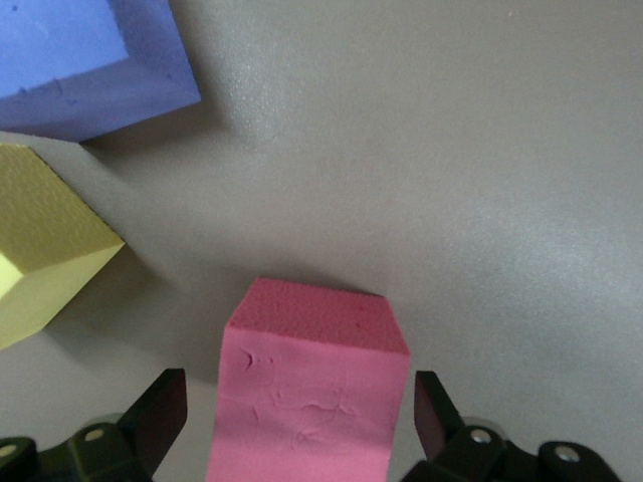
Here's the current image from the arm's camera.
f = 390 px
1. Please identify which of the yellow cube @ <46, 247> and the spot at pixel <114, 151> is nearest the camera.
yellow cube @ <46, 247>
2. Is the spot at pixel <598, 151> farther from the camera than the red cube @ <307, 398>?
Yes.
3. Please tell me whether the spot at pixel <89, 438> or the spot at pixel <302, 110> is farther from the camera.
spot at pixel <302, 110>
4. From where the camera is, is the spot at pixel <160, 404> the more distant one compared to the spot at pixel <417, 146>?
No.
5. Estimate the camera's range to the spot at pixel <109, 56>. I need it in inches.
4.2
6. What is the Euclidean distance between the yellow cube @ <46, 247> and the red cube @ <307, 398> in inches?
4.0
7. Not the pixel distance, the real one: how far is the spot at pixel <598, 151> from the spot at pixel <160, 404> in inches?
7.9
